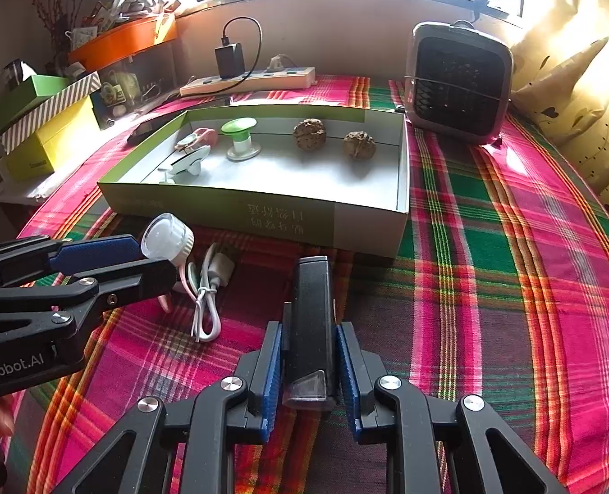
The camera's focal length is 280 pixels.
The estimated depth of the spot at pixel 83,248 from the camera is 121 mm.
The depth at the spot at pixel 146,296 is 110 mm.
In this image, the spot at pixel 497,167 is behind the spot at pixel 314,357 by roughly 135 mm.
The camera sees the spot at pixel 186,108 at a depth of 369 mm.
The spot at pixel 258,436 lies at roughly 64 mm from the camera.
The spot at pixel 524,344 has a depth from the camera of 111 mm.
The vector from the spot at pixel 497,167 to the spot at pixel 146,296 has a length of 316 mm.
